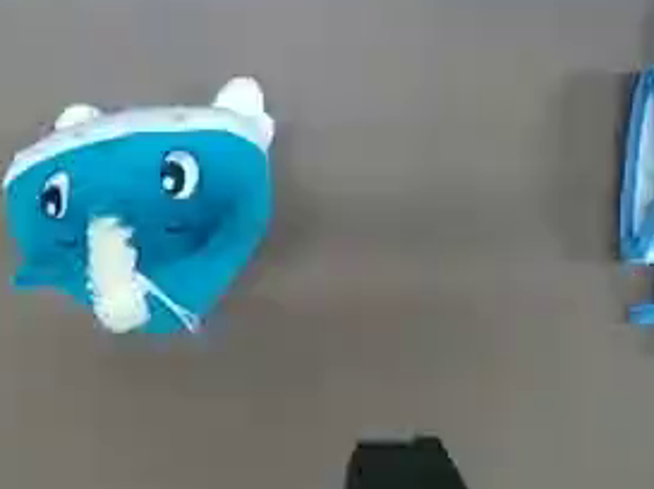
the small blue doll @ <140, 214> distance from lens (inches): 16.7
real distance the spot at <355, 149> to the spot at <109, 267> (inches): 9.6
Euclidean the spot at <600, 468>–the small blue doll @ <140, 214> (inches): 16.5
